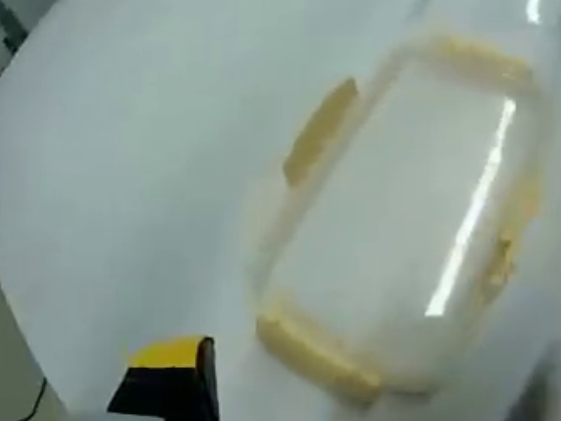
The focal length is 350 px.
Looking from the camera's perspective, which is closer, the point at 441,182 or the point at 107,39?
the point at 441,182

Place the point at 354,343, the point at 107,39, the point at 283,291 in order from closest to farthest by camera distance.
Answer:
the point at 354,343 → the point at 283,291 → the point at 107,39

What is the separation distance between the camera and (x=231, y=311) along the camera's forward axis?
0.602 ft

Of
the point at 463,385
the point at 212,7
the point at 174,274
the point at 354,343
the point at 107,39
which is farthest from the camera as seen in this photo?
the point at 107,39

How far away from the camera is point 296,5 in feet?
0.83

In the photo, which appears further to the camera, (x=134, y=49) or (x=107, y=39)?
(x=107, y=39)

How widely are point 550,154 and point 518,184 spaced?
0.03 metres

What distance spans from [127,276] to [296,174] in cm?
13.8

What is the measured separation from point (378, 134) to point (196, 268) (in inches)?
5.04

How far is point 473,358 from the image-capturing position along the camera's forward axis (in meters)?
0.13

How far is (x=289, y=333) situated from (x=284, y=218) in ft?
0.20

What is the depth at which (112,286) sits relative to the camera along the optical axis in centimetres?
22.5

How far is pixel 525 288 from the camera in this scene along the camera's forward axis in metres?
0.13

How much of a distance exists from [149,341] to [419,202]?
17.7cm

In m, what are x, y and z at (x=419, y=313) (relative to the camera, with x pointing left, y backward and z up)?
(-0.060, -0.146, -0.048)

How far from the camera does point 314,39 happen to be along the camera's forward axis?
231 millimetres

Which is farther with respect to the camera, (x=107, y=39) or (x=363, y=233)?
(x=107, y=39)

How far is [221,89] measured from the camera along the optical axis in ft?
0.81

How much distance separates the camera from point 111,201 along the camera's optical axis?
25.3 centimetres

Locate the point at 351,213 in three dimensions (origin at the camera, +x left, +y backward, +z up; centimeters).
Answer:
(-3.5, -17.5, -0.1)

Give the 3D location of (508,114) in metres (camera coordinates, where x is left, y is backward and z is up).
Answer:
(-0.121, -0.158, 0.052)

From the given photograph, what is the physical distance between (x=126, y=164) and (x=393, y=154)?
20.1 centimetres

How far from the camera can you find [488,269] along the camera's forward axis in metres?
0.14
